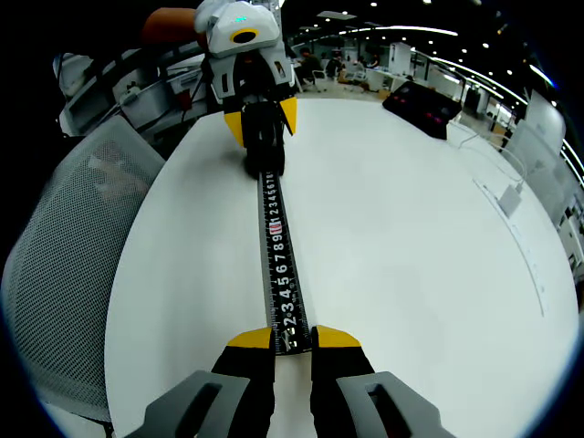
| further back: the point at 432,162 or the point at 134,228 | The point at 432,162. |
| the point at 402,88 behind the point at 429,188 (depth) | 19.0 cm. |
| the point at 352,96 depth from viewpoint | 280.1 cm. |
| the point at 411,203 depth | 19.5 cm. |
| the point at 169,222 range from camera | 19.3 cm. |
